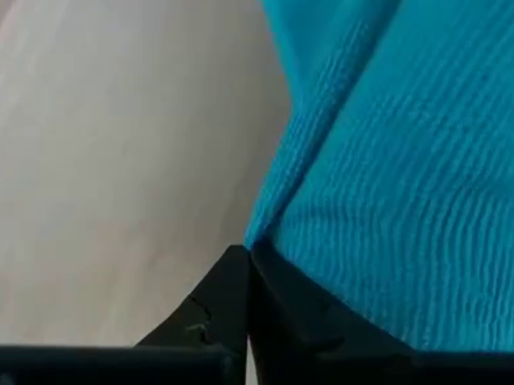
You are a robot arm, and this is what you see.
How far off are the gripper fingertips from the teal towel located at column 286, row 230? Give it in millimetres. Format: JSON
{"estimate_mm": 15}
